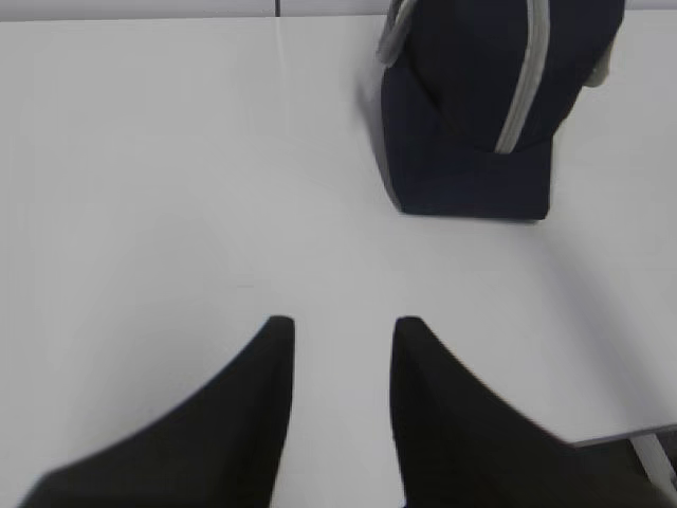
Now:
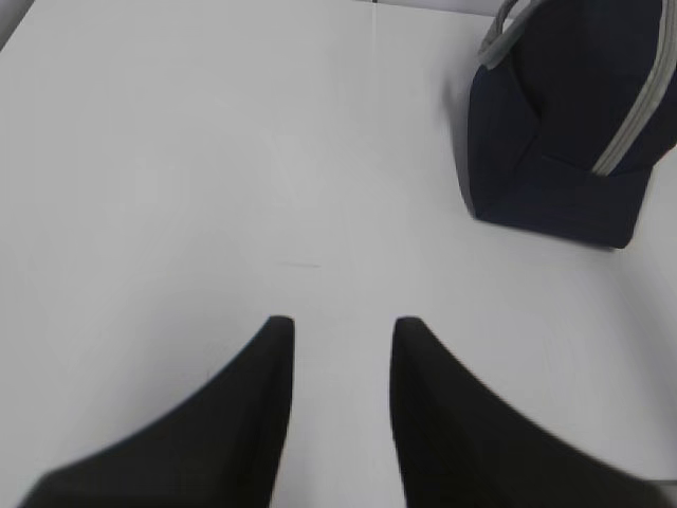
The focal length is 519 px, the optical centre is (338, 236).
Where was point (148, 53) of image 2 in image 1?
[50, 100]
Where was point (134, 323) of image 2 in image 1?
[64, 380]
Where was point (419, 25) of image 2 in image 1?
[324, 33]
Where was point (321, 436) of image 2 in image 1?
hidden
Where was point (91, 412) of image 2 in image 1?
[28, 479]
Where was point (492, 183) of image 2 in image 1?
[409, 177]
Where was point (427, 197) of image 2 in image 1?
[352, 200]
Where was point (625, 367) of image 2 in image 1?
[560, 333]
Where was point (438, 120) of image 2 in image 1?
[354, 123]
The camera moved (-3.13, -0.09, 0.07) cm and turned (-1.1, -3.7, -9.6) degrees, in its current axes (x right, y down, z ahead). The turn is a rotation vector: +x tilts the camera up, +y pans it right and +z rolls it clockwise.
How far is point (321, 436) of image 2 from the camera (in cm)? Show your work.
Match in image 1: hidden, so can't triangulate
Estimated depth ≈ 32.9 cm
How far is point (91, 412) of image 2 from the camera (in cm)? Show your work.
Match in image 1: (28, 479)
Lens distortion: small
With the camera's turn undone = (28, 479) rotated by (1.1, 3.7, 9.6) degrees = (41, 409)
Shift in x = 41 - 91 = -50 px
Pixels from centre = 41 - 338 = -297 px
Depth = (focal length × move right - pixels from centre × move ahead) / shift = (519 × (-3.13) - (-297) × 0.07) / (-50) = (-1624.47 - (-20.79)) / (-50) = -1603.68 / (-50) = 32.1 cm
